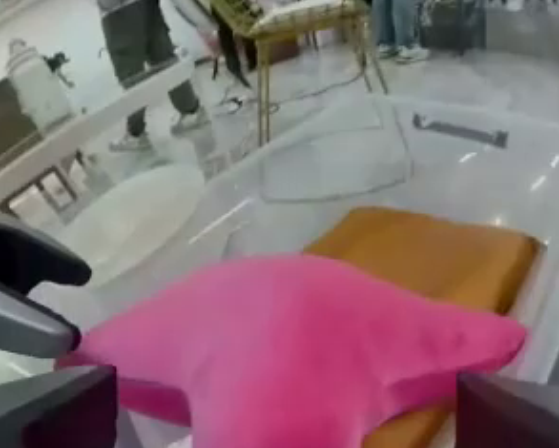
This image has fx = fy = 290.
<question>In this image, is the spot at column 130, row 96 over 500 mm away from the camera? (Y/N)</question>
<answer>N.</answer>
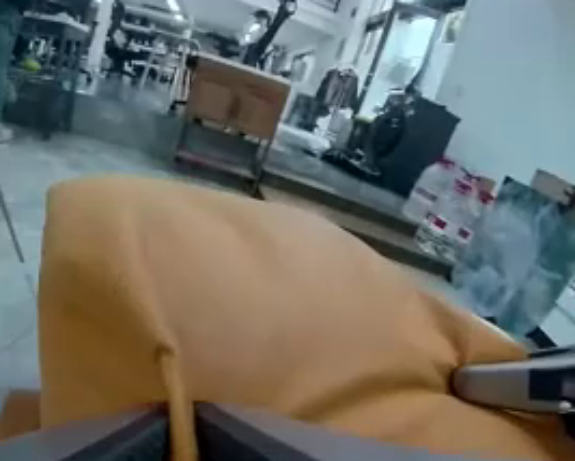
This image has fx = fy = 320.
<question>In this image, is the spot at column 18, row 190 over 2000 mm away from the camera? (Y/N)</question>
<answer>N.</answer>
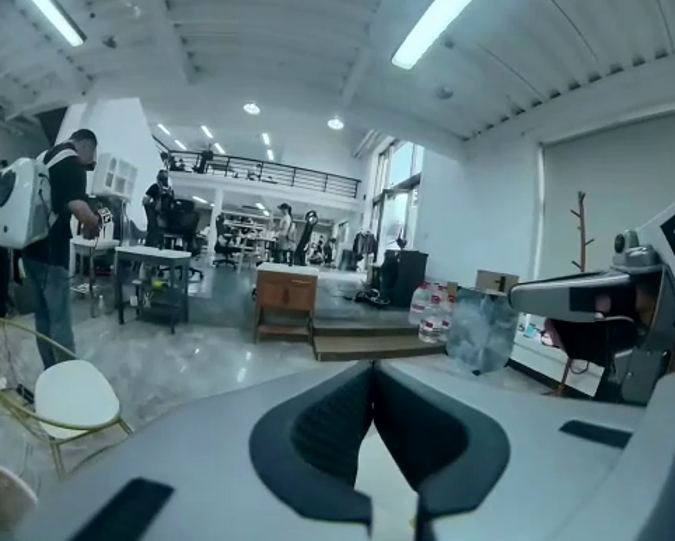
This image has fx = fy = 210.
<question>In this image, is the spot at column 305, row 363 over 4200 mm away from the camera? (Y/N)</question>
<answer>N.</answer>
